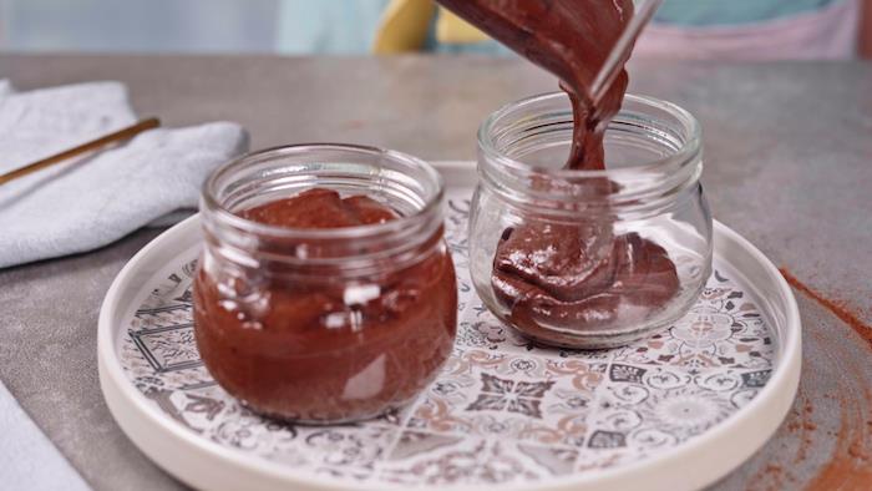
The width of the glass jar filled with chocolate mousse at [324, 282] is 8.2 centimetres.
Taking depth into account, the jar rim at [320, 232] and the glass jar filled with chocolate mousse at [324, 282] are 1.6 centimetres apart.
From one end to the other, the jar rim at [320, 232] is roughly 7.8 centimetres.
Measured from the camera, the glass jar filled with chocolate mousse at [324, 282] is 54.3 centimetres away.
